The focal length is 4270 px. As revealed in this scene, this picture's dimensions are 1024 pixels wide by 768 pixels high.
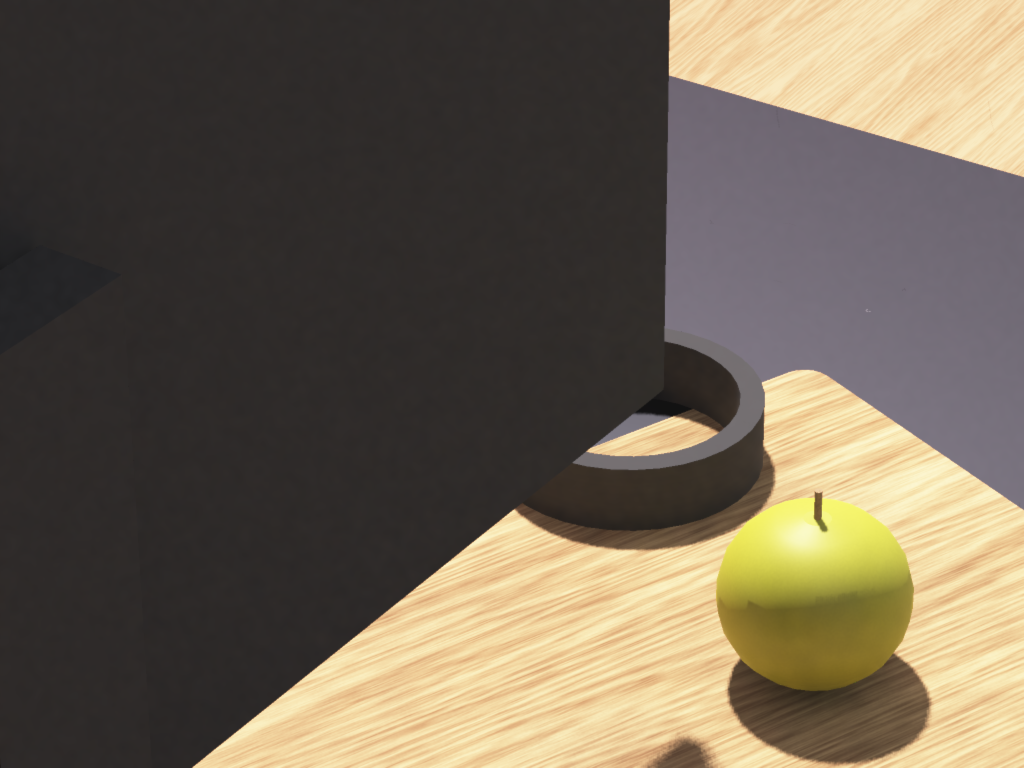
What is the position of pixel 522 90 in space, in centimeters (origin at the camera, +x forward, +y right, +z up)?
(118.3, 0.3, 8.1)

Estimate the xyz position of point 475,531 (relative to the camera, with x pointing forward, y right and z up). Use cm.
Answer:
(123.6, -1.1, -4.3)

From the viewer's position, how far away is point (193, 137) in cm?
105.7

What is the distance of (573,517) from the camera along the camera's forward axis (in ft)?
4.65

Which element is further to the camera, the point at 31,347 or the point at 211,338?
the point at 211,338

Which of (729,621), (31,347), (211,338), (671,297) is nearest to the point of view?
(31,347)

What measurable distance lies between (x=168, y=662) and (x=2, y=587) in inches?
4.95

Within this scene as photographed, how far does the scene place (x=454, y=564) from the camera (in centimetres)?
139.8

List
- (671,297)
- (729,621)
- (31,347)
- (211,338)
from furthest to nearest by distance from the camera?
1. (671,297)
2. (729,621)
3. (211,338)
4. (31,347)

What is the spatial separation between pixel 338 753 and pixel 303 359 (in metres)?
0.22

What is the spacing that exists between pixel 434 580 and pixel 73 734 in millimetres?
357

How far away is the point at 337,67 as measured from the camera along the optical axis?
1102 millimetres

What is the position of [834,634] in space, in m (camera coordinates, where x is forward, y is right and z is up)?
(1.304, 0.098, -0.076)

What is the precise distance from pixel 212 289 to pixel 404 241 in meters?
0.09

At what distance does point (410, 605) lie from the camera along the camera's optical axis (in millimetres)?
1378

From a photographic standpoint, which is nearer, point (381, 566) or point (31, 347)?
point (31, 347)

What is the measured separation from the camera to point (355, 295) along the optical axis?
114.2cm

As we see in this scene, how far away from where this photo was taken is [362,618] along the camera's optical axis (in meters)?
1.20

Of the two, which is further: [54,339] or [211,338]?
[211,338]

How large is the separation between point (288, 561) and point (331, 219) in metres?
0.10

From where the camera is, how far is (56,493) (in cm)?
100.6

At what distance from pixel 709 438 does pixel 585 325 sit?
0.17 metres

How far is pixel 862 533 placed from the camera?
131.4 cm
